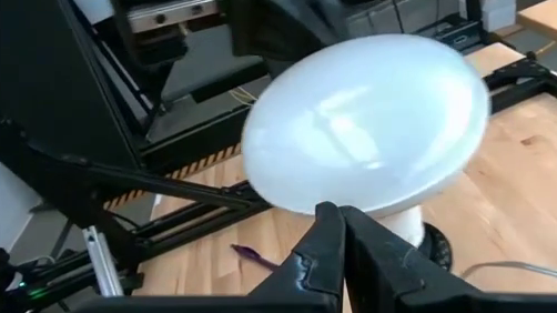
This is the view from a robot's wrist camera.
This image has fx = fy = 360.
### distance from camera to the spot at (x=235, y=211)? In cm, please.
Around 60 cm.

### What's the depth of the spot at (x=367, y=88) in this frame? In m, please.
Around 0.14 m.

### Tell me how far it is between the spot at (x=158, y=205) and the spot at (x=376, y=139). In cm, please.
Around 66 cm.

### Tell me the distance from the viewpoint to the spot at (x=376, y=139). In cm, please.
Around 13 cm.

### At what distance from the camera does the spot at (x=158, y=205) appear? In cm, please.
Around 73 cm.

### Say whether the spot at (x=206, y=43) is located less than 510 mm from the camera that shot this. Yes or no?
No.

